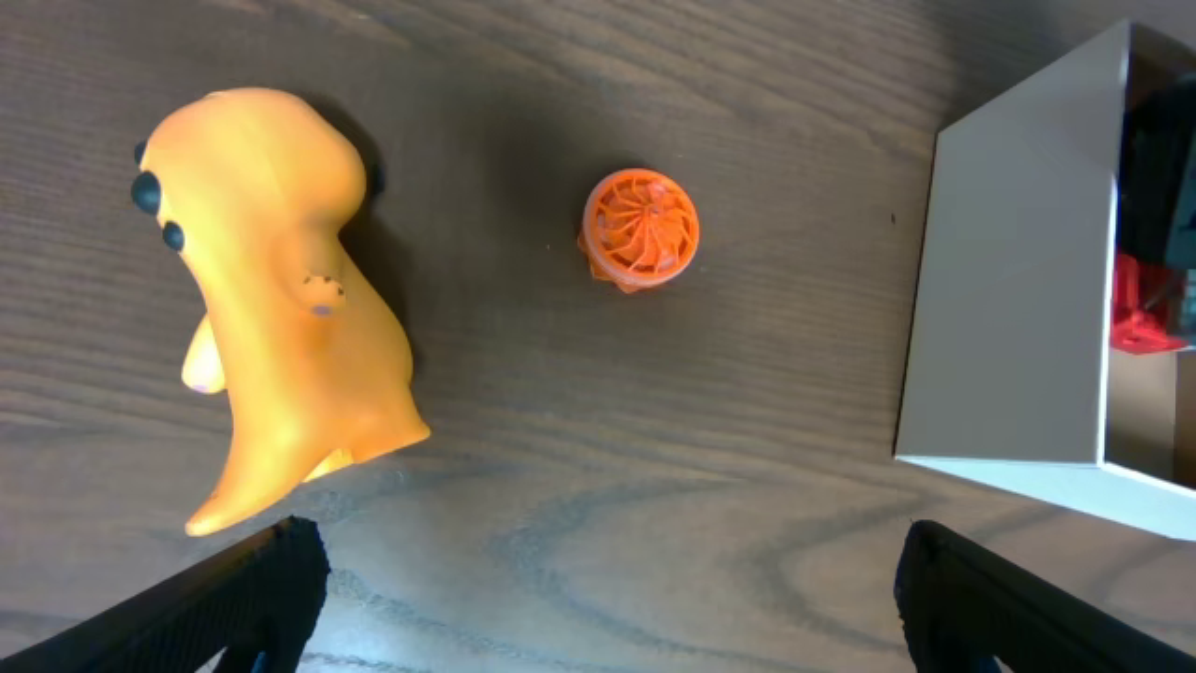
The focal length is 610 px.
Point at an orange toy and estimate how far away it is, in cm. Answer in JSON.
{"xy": [251, 180], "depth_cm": 19.3}
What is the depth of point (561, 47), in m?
0.29
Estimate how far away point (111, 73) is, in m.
0.24
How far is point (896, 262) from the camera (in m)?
0.32
